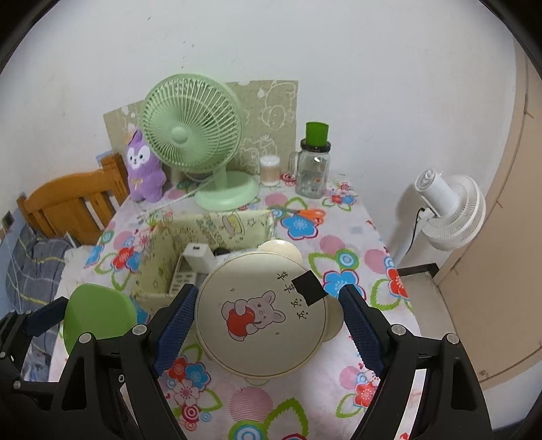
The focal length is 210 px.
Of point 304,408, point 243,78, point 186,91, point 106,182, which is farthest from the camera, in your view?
point 106,182

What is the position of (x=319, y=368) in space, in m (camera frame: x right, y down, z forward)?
(0.070, 0.191, 0.240)

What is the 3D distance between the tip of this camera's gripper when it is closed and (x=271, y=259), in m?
0.023

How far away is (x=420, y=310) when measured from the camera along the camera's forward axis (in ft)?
3.192

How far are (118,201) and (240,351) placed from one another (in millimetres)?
758

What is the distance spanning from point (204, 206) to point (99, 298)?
41.7 centimetres

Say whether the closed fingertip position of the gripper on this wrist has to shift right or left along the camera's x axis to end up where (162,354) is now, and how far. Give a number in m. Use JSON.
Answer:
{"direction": "left", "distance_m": 0.043}

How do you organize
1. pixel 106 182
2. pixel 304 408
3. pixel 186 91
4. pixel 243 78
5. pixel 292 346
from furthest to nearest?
pixel 106 182 → pixel 243 78 → pixel 186 91 → pixel 304 408 → pixel 292 346

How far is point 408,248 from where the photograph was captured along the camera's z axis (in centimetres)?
67.4

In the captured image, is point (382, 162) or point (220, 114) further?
point (382, 162)

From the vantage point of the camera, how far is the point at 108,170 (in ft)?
1.692

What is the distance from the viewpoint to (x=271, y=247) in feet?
0.432

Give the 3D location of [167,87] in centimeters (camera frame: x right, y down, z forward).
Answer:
(-17.7, -25.1, 26.6)

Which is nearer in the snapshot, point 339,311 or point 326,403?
point 339,311

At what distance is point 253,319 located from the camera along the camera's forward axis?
10.3cm

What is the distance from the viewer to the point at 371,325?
2.89 inches

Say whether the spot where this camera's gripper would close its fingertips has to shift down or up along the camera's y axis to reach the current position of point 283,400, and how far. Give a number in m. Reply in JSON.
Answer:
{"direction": "down", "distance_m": 0.186}

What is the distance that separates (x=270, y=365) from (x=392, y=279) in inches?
13.43

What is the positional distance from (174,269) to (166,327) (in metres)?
0.308

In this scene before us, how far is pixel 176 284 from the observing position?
0.314m

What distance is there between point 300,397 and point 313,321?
7.95 inches

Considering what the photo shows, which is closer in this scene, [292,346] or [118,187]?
[292,346]

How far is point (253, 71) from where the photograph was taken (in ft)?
1.361

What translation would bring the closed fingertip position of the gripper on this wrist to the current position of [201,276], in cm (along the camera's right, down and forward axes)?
(-11.5, 3.8, 20.1)

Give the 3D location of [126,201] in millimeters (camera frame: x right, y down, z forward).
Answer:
(-461, -99, 554)

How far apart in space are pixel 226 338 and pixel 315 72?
589 millimetres

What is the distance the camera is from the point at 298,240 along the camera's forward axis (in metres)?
0.420
